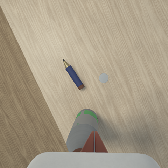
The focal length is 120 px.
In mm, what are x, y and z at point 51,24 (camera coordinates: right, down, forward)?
(-81, -151, 322)

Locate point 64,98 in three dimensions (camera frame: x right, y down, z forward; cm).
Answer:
(-5.2, 3.9, 33.3)

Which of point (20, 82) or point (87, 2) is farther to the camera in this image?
point (20, 82)

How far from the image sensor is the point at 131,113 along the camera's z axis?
0.321m

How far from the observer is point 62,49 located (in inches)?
12.77

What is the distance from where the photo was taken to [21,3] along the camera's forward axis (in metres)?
0.325

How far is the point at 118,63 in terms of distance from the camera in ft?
1.033

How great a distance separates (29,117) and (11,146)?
14.78 inches

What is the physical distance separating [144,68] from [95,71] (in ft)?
0.422

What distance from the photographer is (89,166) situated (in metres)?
0.066

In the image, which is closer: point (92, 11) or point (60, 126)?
point (92, 11)

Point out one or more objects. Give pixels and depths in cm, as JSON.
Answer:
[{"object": "coin", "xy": [103, 78], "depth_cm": 31.9}, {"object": "bottle", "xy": [82, 130], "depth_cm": 20.6}, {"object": "marker", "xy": [73, 75], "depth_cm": 30.9}]

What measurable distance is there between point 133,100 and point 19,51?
4.310 ft

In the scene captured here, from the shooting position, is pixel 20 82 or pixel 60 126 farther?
pixel 20 82

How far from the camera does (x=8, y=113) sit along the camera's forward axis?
1.361m

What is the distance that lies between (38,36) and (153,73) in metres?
0.311

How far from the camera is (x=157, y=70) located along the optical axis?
0.308 meters

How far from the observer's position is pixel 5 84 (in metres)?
1.342
